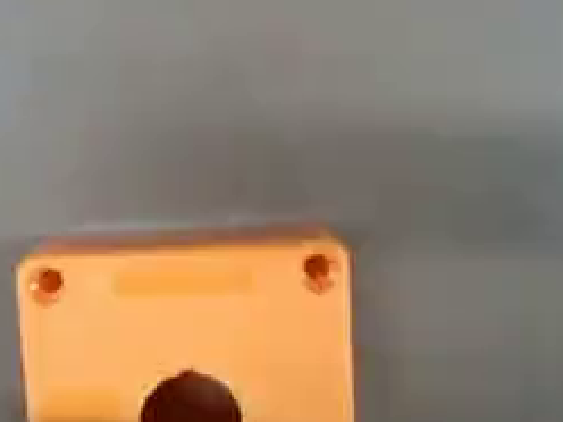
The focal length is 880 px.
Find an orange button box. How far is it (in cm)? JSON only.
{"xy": [189, 407], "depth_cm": 20.3}
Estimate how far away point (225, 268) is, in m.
0.189
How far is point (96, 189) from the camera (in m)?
0.216
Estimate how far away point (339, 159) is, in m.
0.215
